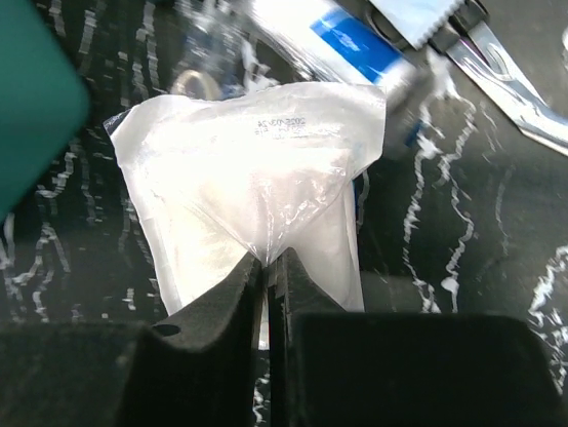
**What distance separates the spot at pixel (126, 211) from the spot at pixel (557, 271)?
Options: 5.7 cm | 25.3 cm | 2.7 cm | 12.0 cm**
25.3 cm

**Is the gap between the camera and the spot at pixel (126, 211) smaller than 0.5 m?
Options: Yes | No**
Yes

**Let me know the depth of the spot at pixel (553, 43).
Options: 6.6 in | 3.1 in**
6.6 in

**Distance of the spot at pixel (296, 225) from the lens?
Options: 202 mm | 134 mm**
134 mm

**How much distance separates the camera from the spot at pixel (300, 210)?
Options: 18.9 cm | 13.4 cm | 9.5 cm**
13.4 cm

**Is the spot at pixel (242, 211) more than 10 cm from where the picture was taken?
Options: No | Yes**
Yes

